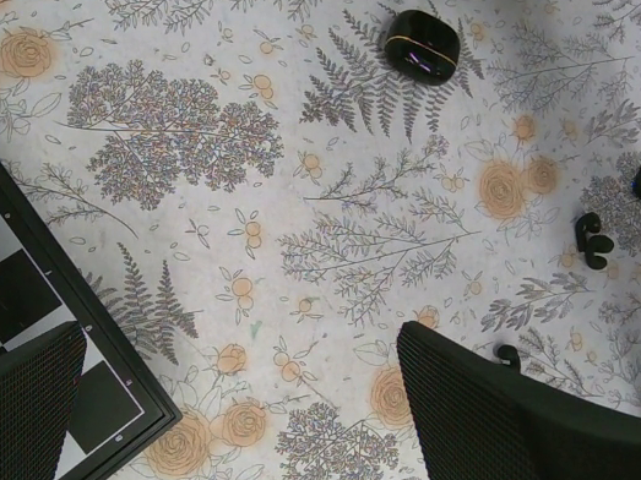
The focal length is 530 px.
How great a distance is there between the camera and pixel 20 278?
0.249 metres

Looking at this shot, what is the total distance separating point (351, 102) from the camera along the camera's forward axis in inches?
14.48

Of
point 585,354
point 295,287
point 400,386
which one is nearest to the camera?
point 295,287

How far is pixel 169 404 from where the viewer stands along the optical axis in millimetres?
273

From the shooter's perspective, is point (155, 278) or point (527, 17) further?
point (527, 17)

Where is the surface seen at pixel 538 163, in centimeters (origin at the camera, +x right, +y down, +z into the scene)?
(16.5, -5.8, 43.0)

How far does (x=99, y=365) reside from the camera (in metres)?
0.260

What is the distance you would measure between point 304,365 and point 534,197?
225mm

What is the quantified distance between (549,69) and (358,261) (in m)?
0.234

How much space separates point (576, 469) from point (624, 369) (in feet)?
1.397

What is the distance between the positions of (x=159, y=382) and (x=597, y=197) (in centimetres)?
36.8

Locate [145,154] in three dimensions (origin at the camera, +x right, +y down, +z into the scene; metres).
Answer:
(-0.104, -0.051, 0.304)

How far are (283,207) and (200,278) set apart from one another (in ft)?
0.232

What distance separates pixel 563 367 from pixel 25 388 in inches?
15.87

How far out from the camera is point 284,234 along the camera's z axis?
33.5 centimetres

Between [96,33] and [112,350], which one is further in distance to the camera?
[96,33]

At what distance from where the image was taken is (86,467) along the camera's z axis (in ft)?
0.825

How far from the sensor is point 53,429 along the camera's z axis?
0.375ft

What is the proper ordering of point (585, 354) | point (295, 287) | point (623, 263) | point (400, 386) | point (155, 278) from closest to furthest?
point (155, 278)
point (295, 287)
point (400, 386)
point (585, 354)
point (623, 263)

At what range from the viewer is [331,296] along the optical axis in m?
0.343

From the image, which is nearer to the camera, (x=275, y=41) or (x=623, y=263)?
(x=275, y=41)

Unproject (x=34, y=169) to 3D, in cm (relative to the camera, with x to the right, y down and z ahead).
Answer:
(-15.9, -4.0, 27.7)

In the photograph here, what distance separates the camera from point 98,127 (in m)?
0.295
